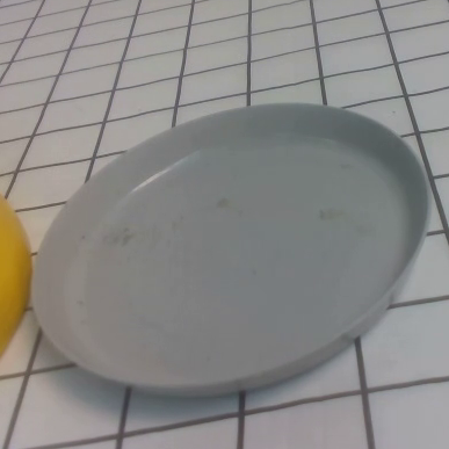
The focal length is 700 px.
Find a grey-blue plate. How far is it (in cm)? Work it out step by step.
Position in the image: (234, 243)
Endpoints: (33, 301), (428, 203)
Apparent size = sqrt((428 - 33)^2 + (301 - 203)^2) = 407 px
True size: about 18.5 cm
Depth = focal length * true size / apparent size = 700 * 18.5 / 407 = 31.8 cm
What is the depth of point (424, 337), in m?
0.285
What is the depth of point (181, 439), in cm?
27.2
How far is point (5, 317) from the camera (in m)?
0.318
